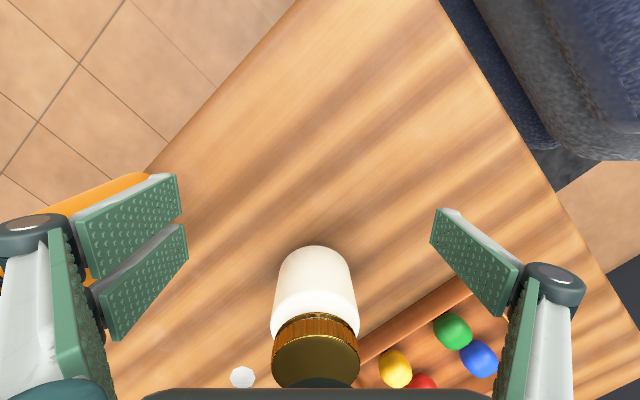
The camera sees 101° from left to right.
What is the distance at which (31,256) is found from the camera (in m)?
0.086

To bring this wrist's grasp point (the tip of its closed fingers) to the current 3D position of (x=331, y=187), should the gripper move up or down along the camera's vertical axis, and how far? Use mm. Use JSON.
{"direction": "up", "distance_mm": 26}

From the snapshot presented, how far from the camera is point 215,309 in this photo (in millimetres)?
282

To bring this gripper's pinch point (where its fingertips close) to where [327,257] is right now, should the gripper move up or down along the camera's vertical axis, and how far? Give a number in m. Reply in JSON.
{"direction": "down", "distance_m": 0.037}

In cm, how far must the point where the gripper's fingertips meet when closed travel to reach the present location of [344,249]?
9.6

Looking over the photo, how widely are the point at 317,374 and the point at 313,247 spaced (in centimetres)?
10.2

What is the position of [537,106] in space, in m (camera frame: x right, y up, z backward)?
(0.339, 0.146, -0.412)

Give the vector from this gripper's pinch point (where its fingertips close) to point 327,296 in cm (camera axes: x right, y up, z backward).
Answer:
(1.2, -5.5, -1.6)

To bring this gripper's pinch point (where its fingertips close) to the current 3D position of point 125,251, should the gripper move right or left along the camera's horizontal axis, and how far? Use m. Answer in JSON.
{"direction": "left", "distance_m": 0.081}

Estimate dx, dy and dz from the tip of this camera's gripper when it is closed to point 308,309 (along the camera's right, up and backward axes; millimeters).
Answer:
(-2, -62, -11)

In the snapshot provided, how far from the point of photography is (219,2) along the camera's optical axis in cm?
84.4

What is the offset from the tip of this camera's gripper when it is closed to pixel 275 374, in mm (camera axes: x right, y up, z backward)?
(-23, -101, 0)

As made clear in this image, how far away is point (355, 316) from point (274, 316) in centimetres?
6.1

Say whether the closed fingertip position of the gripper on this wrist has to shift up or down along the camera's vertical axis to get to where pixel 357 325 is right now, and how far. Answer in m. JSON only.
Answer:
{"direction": "down", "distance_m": 0.081}

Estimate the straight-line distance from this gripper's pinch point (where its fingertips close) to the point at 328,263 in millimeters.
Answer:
68

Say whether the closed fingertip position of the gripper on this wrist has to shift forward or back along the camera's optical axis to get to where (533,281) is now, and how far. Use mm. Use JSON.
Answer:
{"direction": "back", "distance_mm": 71}

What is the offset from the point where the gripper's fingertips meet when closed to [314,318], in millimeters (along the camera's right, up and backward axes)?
(3, -64, 0)

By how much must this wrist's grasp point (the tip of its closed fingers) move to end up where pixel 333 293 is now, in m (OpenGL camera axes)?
(0.016, -0.054, -0.019)

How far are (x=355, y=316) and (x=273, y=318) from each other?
6.1 cm

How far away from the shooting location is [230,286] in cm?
27.1
